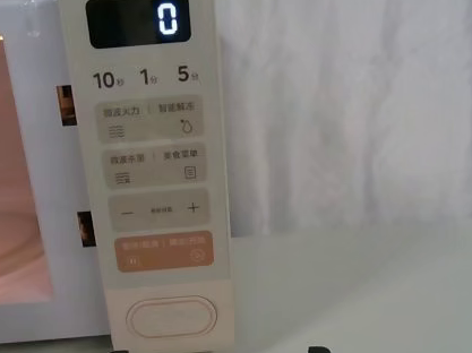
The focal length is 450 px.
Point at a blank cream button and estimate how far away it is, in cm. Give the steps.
Position in the image: (172, 317)
Endpoints: (126, 321), (216, 312)
Span in the image = √((216 − 126)² + (321 − 312)²) = 90 px
Actual span ≈ 5.7 cm
Distance = focal length × actual span / span in the image = 450 × 5.7 / 90 = 28.5 cm
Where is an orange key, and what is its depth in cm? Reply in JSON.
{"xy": [165, 254], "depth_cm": 26.8}
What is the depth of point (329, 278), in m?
0.405
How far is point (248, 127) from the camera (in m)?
0.557
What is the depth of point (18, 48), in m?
0.229
